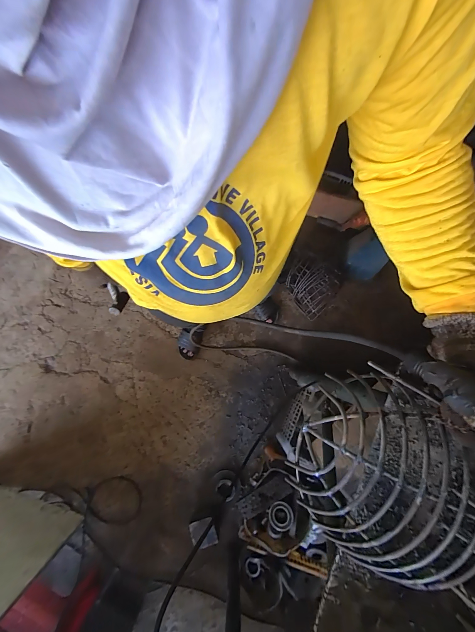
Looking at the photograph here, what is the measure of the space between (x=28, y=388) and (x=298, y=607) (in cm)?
147.5

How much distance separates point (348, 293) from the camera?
130.4cm

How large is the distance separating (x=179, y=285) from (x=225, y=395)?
1023 millimetres

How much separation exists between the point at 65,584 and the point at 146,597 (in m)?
0.319

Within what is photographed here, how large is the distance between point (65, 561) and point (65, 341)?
903mm

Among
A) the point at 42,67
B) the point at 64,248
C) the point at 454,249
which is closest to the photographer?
the point at 42,67

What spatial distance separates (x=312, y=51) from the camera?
14.3 centimetres

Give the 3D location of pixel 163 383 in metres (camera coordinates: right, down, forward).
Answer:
(-0.351, 0.318, 1.251)

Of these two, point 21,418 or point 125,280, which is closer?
point 125,280

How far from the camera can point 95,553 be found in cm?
107.0

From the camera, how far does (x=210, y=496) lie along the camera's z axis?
1.126 meters

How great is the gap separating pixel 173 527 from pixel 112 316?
3.175 ft

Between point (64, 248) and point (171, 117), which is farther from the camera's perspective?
point (64, 248)

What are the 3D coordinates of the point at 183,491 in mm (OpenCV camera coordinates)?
(-234, 758, 1141)

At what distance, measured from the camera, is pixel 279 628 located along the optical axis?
3.360 feet

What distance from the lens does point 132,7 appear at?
110 millimetres

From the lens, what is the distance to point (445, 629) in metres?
0.348

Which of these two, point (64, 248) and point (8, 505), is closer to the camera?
point (64, 248)

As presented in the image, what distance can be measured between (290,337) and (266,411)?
367 millimetres

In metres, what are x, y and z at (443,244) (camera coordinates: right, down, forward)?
(0.220, -0.077, 0.283)

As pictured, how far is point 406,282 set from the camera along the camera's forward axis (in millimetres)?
341

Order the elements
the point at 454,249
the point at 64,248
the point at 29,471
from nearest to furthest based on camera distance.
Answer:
the point at 64,248 < the point at 454,249 < the point at 29,471

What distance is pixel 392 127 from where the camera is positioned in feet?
0.764
